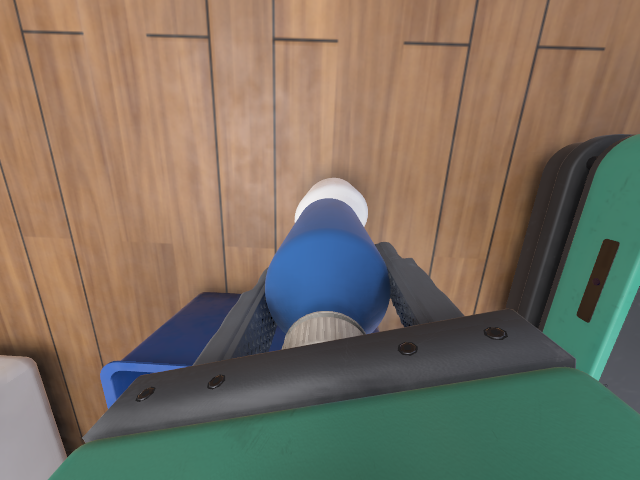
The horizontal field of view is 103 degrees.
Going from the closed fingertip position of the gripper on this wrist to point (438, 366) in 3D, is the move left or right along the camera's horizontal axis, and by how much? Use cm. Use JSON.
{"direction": "right", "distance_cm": 1.9}

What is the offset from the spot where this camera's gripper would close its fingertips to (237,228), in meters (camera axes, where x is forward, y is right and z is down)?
(0.444, -0.209, -0.050)

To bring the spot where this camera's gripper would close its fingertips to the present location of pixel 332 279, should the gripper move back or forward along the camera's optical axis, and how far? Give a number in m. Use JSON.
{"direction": "back", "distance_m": 0.075}

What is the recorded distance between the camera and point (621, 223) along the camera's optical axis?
1.250 ft

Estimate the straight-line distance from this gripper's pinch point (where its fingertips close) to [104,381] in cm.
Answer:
47.6

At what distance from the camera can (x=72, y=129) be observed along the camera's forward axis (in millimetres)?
577

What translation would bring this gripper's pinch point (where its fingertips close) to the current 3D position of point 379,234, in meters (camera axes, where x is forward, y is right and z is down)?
(0.436, 0.137, -0.035)

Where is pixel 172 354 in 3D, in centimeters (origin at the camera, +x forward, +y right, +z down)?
(44.2, -25.4, 19.7)

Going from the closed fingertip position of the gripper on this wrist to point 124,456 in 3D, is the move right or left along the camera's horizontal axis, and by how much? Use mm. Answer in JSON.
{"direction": "left", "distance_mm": 47}

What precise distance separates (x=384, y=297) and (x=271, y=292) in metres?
0.056

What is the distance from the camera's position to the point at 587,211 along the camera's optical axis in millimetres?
432

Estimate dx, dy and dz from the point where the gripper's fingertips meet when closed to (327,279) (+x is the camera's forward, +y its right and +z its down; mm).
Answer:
(-75, -4, -4)

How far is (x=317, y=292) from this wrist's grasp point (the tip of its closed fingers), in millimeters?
79

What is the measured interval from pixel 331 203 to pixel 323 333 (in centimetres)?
16.7

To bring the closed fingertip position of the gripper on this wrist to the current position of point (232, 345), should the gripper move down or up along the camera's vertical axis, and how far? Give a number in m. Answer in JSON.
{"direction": "down", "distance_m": 0.021}

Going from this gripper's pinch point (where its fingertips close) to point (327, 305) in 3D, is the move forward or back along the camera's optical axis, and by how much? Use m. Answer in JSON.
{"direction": "back", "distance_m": 0.084}

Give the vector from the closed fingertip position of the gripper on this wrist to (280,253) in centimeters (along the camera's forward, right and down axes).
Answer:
(-5.2, -2.7, -1.4)

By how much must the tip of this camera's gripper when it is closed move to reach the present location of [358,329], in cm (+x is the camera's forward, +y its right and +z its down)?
(-9.6, 0.6, 0.9)

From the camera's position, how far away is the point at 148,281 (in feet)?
2.225

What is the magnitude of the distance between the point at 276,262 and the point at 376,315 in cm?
5.5
